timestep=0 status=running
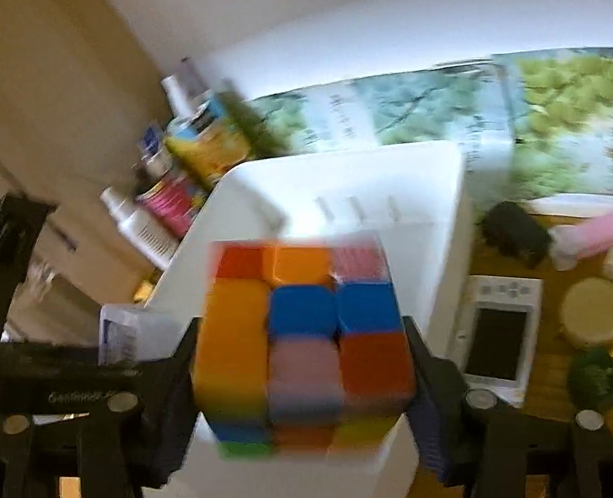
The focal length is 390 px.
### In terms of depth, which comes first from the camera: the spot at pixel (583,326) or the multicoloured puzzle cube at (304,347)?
multicoloured puzzle cube at (304,347)

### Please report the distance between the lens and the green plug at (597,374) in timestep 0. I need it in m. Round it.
0.16

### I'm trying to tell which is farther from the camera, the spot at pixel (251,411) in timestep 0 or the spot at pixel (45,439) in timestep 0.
spot at pixel (251,411) in timestep 0

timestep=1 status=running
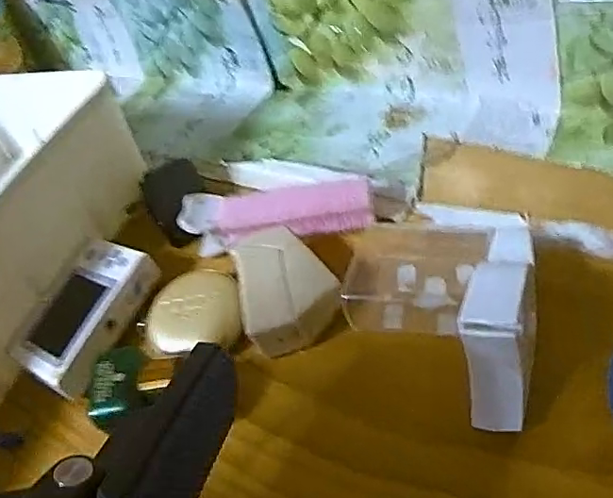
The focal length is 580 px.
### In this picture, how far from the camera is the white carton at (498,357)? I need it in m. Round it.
0.19

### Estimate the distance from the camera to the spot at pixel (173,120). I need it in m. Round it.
0.44

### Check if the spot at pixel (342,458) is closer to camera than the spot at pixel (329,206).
Yes

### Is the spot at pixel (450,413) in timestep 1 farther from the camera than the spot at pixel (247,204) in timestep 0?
No

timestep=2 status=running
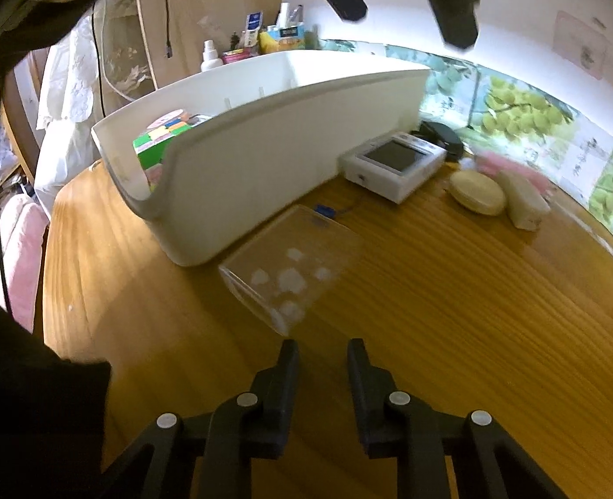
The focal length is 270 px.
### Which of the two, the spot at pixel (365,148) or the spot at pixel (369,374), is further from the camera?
spot at pixel (365,148)

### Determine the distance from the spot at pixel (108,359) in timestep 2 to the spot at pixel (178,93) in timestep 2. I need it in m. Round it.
0.31

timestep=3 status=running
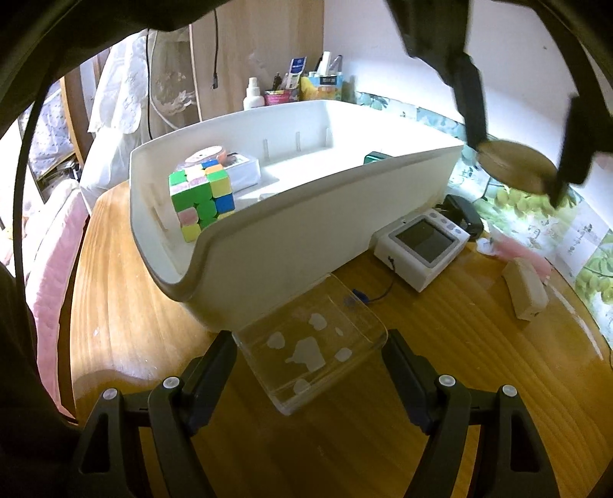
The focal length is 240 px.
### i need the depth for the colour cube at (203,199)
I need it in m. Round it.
0.18

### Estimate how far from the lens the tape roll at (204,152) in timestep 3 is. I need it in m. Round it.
0.24

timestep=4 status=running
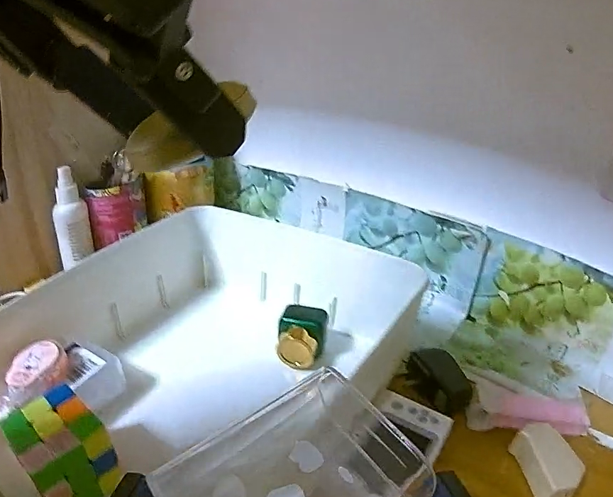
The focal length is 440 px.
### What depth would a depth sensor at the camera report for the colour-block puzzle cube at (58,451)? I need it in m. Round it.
0.19

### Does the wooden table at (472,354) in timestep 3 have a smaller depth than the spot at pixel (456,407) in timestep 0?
No

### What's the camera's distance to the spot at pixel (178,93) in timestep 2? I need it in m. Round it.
0.28

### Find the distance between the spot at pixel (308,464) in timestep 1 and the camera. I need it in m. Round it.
0.23

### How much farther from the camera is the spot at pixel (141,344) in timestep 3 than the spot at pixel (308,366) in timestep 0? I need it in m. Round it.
0.04

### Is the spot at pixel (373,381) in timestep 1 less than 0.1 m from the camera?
No

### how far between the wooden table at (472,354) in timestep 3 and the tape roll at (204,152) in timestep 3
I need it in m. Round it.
0.33

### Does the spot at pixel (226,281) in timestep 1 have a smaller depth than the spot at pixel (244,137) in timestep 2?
No

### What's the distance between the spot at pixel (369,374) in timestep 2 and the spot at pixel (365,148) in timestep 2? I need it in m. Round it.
0.18

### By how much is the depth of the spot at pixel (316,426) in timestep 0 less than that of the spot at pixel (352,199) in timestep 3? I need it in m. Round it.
0.04

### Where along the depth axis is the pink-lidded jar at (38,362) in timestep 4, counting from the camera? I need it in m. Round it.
0.26

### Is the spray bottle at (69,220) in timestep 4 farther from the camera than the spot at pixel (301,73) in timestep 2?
Yes

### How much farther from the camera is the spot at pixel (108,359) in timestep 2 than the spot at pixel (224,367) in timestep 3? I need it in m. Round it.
0.03

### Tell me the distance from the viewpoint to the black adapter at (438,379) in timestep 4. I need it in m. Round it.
0.31

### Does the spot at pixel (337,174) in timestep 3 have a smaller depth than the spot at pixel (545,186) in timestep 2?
Yes

